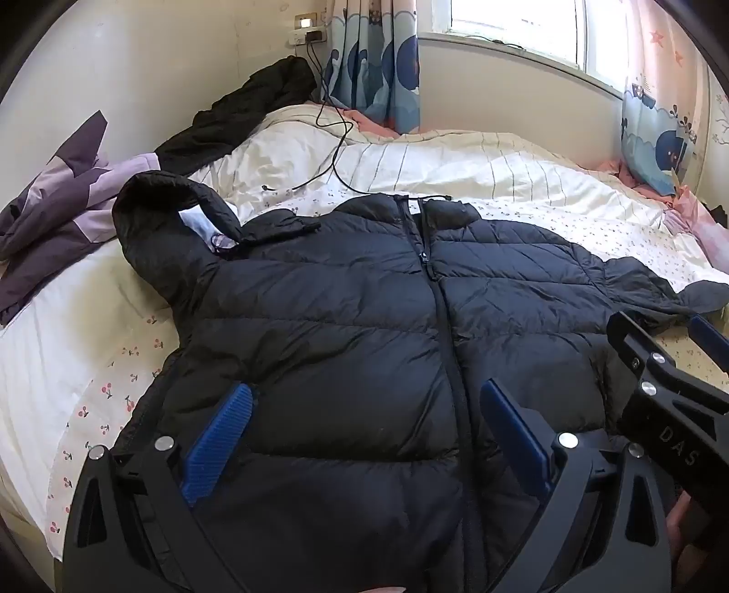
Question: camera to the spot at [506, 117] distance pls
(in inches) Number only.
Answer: 29.6

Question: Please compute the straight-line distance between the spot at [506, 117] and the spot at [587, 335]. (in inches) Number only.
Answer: 37.4

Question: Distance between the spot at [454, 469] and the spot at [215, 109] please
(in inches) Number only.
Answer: 35.3

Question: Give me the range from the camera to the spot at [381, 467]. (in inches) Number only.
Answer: 5.6

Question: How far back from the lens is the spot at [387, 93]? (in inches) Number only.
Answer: 27.8

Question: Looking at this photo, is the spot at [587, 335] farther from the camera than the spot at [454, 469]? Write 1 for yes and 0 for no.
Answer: 1

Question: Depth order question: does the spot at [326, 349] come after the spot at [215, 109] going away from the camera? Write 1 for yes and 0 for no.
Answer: 0

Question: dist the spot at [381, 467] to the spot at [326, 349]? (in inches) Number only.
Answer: 3.5

